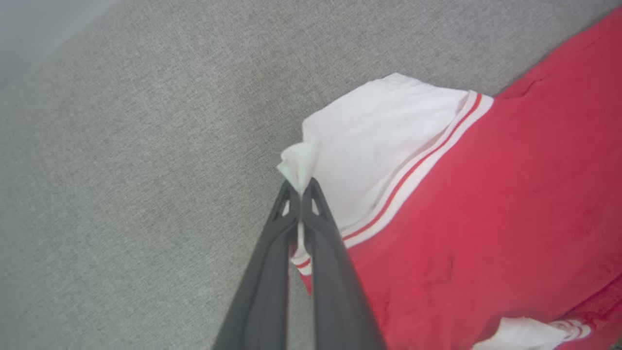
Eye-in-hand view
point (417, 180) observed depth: 0.17 meters
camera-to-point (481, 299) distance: 0.18 meters
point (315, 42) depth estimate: 0.17 meters
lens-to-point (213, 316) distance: 0.18 meters
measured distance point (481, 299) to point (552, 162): 0.12 meters
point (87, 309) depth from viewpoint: 0.18 meters
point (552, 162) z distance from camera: 0.17 meters
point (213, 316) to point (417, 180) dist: 0.18 meters
